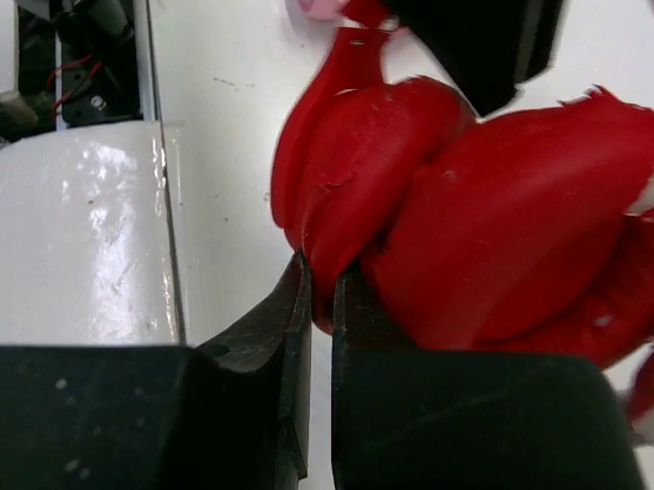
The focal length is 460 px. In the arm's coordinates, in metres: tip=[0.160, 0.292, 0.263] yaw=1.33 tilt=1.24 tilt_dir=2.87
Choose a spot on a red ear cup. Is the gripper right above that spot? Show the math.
Red ear cup: pixel (365, 178)
Going straight down, the gripper lands at: (328, 264)
Error right in the image ~ 0.008 m
Error up in the image ~ 0.011 m
Image right, in the arm's axes = (cos(yaw), sin(yaw)) = (cos(1.33), sin(1.33)) = (0.238, 0.971)
Image up, in the arm's axes = (-sin(yaw), cos(yaw)) = (-0.971, 0.238)
Move = error right * image right + error up * image up = 0.008 * (0.238, 0.971) + 0.011 * (-0.971, 0.238) = (-0.009, 0.010) m
Target = tip + move = (0.160, 0.292) + (-0.009, 0.010) = (0.151, 0.302) m
Distance to move = sqrt((-0.009)**2 + 0.010**2) = 0.013 m
Lined up (within 0.02 m)? 0.013 < 0.02, so yes
